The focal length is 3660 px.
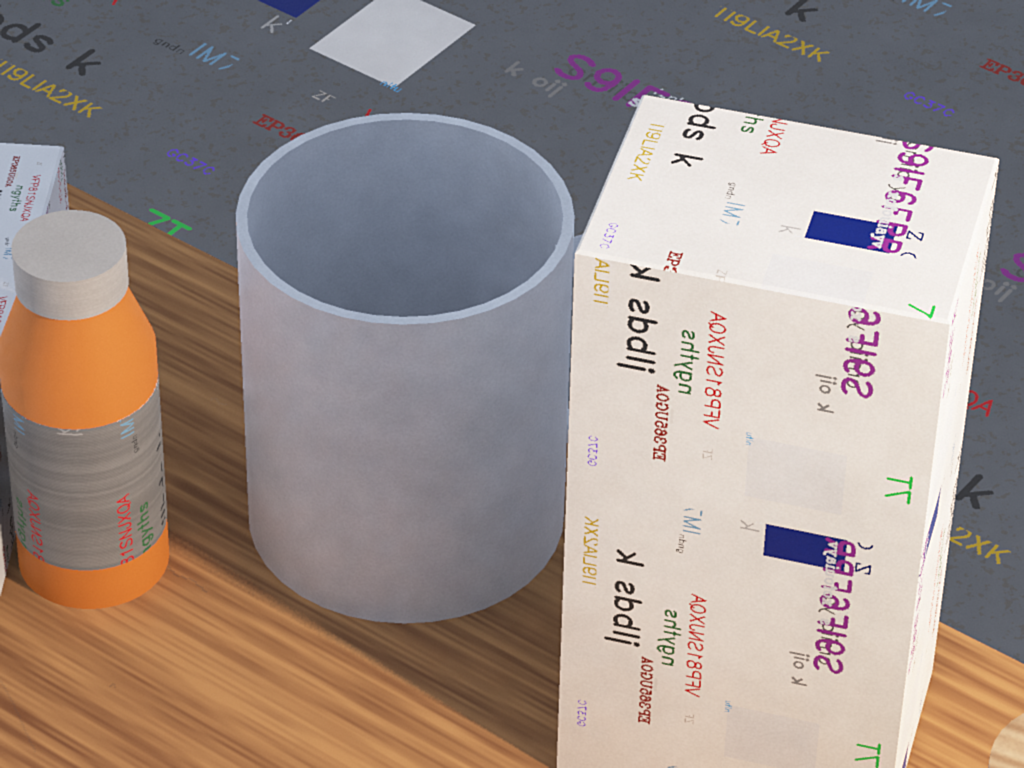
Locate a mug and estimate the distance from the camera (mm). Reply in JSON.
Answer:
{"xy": [405, 409], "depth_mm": 966}

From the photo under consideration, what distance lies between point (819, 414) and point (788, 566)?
0.051 m

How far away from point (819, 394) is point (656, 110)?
0.282 feet

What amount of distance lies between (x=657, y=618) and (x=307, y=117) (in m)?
1.398

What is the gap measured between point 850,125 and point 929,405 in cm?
145.6

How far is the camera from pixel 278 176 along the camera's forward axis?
39.42 inches

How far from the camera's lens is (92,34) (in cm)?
236.2

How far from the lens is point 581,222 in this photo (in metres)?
2.224

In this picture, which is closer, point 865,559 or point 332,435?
point 865,559

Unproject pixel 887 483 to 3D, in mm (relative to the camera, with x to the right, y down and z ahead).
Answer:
(90, 24, 879)

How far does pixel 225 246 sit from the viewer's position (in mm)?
2201

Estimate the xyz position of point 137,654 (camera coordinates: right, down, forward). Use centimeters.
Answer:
(-10.3, 7.4, 100.7)

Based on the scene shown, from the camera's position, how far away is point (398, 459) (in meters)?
0.978

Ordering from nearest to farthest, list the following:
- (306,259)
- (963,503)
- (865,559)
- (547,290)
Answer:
(865,559) → (547,290) → (306,259) → (963,503)

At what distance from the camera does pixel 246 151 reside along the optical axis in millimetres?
2272

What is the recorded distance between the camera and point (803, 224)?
2.847 ft

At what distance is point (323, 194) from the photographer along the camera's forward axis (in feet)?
3.347

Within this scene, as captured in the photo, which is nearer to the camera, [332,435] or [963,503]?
[332,435]
